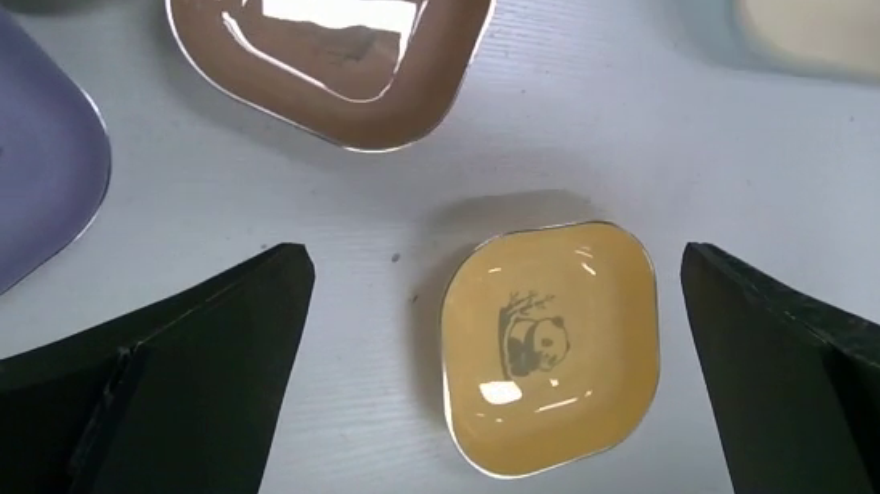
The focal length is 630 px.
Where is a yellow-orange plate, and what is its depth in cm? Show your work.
Position in the image: (551, 344)
Endpoints: (544, 230), (557, 466)
Apparent size = √((557 − 544)² + (466 − 230)²) = 236 px
True size ≈ 14.2 cm
Distance = focal length × true size ÷ apparent size = 630 × 14.2 ÷ 236 = 37.9 cm
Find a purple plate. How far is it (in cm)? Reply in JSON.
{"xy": [55, 146], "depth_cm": 27.8}
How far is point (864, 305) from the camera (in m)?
0.535
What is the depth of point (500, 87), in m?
0.378
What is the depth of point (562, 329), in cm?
40.3
